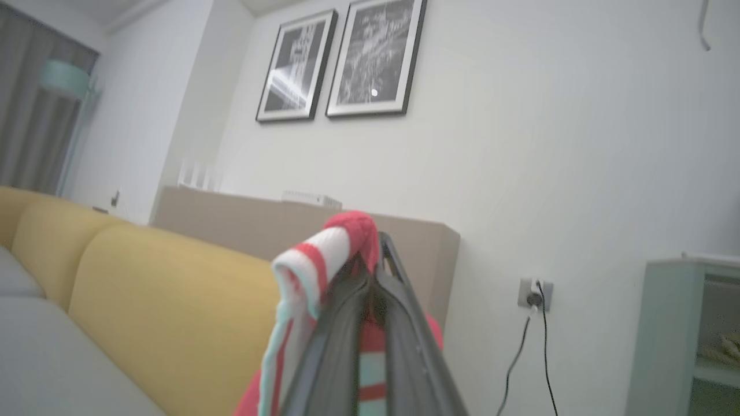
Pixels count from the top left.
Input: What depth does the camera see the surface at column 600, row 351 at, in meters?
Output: I'd say 0.725 meters.
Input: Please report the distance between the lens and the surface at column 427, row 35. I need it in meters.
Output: Maybe 1.167 meters.
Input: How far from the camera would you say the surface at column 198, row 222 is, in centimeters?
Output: I'd say 115.9 centimeters.
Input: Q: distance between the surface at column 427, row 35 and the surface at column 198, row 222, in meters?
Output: About 1.237 meters, straight-line.
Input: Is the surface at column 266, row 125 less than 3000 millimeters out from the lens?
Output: yes
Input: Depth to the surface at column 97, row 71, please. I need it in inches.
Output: The camera is 78.9 inches from the surface at column 97, row 71.
